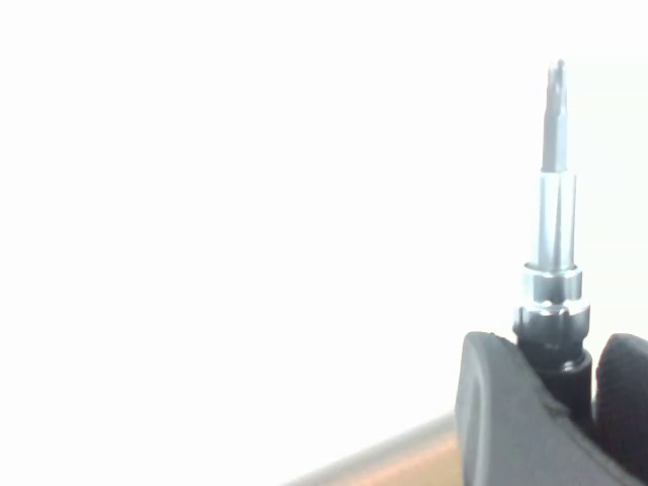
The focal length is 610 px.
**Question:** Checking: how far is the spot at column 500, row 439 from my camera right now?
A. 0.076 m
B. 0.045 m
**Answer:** A. 0.076 m

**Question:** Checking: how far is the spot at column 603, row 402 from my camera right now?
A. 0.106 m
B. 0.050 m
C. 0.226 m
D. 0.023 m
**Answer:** A. 0.106 m

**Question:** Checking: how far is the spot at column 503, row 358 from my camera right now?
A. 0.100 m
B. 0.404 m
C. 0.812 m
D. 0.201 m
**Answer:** A. 0.100 m

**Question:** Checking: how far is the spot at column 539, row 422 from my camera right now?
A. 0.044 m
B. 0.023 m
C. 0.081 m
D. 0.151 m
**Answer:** C. 0.081 m

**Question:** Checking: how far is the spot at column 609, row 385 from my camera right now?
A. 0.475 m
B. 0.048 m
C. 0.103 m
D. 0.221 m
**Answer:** C. 0.103 m

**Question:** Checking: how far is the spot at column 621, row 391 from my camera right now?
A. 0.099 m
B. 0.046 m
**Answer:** A. 0.099 m

